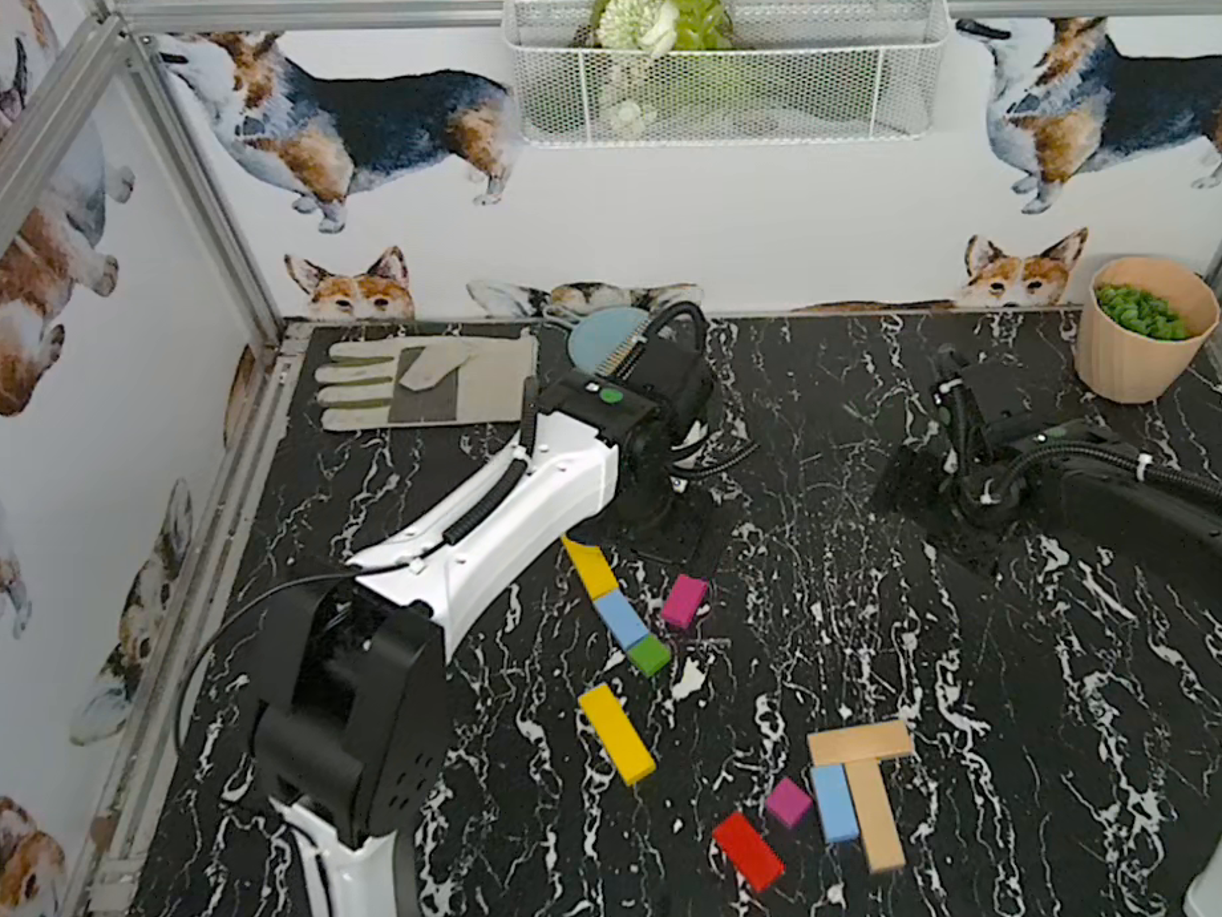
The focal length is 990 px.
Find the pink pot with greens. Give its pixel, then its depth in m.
(1144, 322), 1.074 m
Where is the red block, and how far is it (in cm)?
(752, 855), 83.4 cm
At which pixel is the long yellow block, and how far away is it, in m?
(624, 747), 0.892 m
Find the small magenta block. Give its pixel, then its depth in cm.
(789, 802), 86.1 cm
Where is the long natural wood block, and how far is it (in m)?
(853, 744), 0.907 m
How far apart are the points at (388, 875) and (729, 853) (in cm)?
34.5
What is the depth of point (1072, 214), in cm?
117.9
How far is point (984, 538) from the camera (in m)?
0.876
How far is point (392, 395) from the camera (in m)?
1.157
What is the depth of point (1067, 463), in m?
0.682
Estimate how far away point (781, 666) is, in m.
0.947
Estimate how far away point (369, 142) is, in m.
1.081
